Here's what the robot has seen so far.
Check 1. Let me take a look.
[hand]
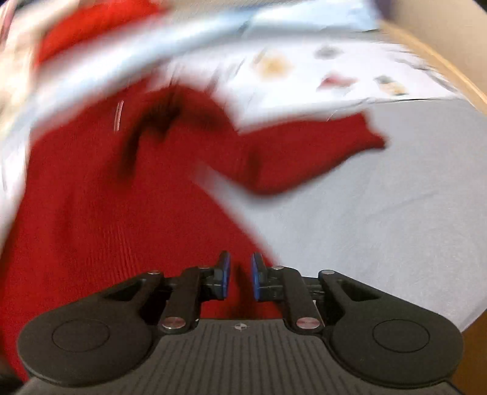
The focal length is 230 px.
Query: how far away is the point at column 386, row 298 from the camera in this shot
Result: 2.5 in
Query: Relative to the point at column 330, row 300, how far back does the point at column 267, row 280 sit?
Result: 0.9 in
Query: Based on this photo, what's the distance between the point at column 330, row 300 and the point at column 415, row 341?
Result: 1.5 in
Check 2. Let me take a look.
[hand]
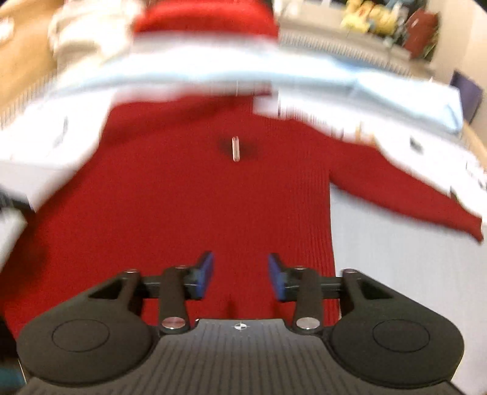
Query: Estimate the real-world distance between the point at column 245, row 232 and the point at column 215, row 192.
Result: 3.1 in
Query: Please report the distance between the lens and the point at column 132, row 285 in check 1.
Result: 3.1 in
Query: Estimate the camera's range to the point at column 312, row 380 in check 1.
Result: 1.4 in
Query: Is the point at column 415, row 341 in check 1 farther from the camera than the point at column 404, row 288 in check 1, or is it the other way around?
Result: the point at column 404, row 288 in check 1
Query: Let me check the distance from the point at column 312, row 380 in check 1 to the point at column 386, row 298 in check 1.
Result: 1.7 in
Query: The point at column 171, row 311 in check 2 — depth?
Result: 2.5 in
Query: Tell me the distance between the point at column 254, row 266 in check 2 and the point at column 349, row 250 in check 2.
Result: 5.9 in
